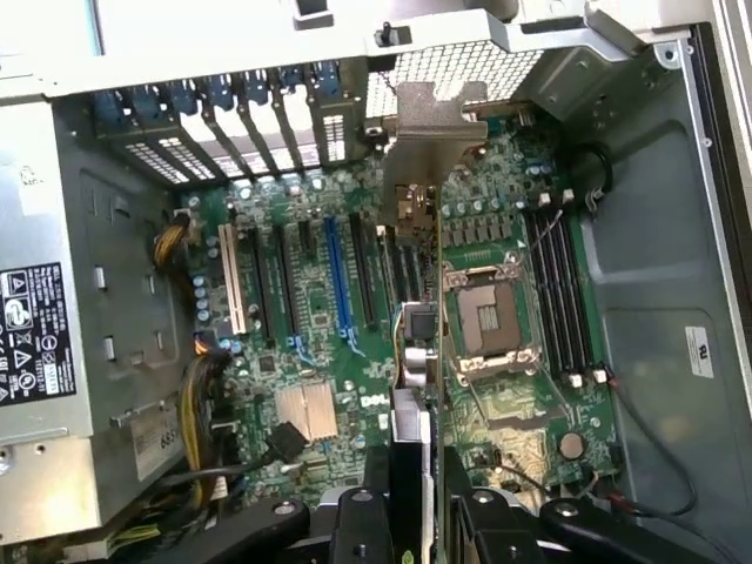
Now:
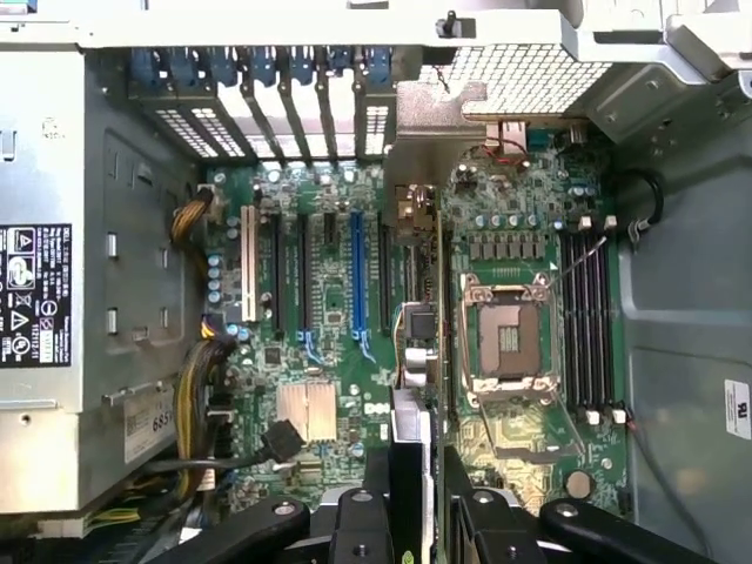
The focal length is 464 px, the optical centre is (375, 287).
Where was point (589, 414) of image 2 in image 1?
[572, 378]
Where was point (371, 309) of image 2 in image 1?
[355, 307]
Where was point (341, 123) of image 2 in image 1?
[301, 136]
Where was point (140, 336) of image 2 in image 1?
[138, 360]
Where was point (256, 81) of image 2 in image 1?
[216, 107]
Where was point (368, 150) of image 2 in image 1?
[331, 158]
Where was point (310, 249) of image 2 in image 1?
[289, 258]
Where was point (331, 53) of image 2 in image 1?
[283, 72]
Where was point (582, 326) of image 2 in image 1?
[555, 296]
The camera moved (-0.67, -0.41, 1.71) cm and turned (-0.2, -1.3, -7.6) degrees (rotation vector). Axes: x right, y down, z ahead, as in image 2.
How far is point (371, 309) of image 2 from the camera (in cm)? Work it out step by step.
Match in image 1: (355, 307)
Lens distortion: small
Without the rotation = (355, 307) rotated by (0.2, 1.3, 7.6) degrees = (363, 303)
Shift in x = 363 - 371 = -8 px, too small to triangulate
Depth by eye ≈ 35.6 cm
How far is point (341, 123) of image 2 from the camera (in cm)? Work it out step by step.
Match in image 1: (301, 136)
Lens distortion: small
Without the rotation = (301, 136) rotated by (0.2, 1.3, 7.6) degrees = (332, 127)
Shift in x = 332 - 341 = -9 px, too small to triangulate
Depth by eye ≈ 29.8 cm
